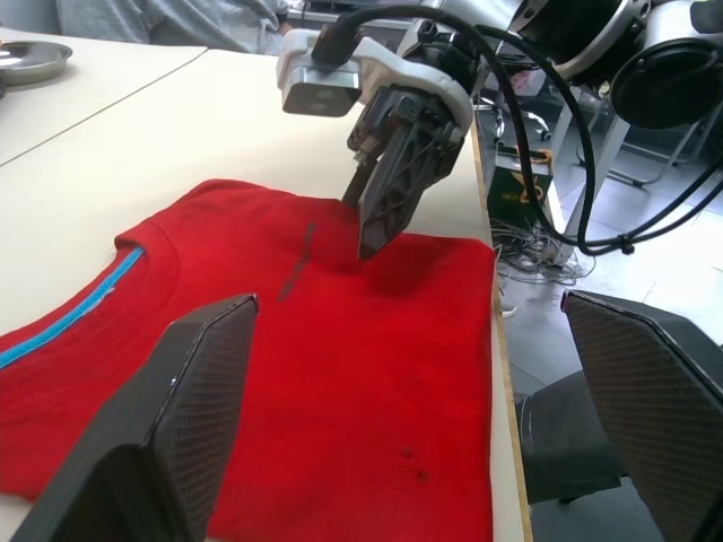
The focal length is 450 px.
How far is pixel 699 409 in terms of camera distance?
0.203 ft

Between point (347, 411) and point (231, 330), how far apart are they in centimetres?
11.8

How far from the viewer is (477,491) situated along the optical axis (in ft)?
0.543

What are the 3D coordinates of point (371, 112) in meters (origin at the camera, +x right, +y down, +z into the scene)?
(0.005, -0.085, 0.240)

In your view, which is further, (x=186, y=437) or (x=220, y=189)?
(x=220, y=189)

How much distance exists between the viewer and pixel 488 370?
0.211 m

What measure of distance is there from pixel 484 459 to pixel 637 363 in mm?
117

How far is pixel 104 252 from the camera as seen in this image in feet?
0.883

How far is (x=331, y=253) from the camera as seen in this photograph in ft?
0.884

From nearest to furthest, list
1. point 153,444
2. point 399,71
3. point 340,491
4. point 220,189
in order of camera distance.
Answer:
point 153,444
point 340,491
point 399,71
point 220,189

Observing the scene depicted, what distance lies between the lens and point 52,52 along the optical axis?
1.972ft

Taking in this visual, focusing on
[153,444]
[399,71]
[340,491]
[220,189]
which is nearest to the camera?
[153,444]

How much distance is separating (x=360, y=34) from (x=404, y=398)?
16.9 centimetres

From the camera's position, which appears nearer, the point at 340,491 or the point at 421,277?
the point at 340,491

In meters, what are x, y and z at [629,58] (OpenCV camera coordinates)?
(0.164, -0.130, 0.269)

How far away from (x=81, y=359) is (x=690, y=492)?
0.226 meters

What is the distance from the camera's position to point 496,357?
21.8cm

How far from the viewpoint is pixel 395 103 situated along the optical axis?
230 mm

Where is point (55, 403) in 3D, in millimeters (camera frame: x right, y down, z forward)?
(-128, 56, 184)

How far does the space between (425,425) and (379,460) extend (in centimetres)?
2.5

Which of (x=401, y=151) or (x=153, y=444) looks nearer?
(x=153, y=444)

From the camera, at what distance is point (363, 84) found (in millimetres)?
232

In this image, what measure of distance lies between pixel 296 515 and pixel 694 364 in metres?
0.135
